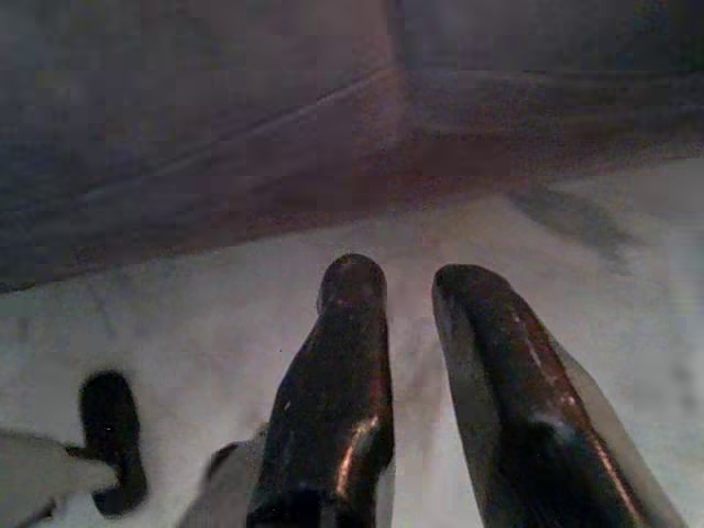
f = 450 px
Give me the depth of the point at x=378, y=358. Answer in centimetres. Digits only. 6
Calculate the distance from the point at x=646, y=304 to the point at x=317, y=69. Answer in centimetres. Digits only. 62
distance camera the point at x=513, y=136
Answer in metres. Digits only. 0.29
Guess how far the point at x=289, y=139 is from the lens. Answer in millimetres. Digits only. 262
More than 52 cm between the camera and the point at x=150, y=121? No.
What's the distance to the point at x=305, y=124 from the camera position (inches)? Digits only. 10
